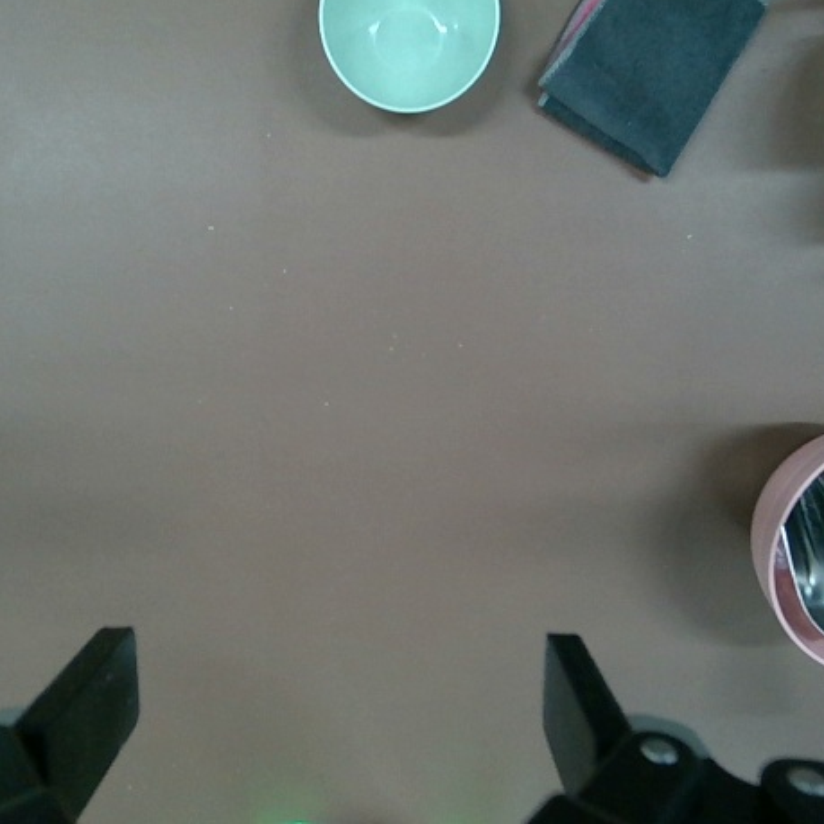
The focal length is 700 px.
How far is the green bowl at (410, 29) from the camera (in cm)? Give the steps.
Actual size ≈ 12.1 cm
Edge pixels: (322, 37), (496, 37)
Size in pixels = 496 - 322 = 174 px
Depth = focal length · actual size / size in pixels = 700 · 12.1 / 174 = 48.7 cm
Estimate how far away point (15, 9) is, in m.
0.509
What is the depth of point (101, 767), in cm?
13.3
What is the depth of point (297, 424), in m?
0.573
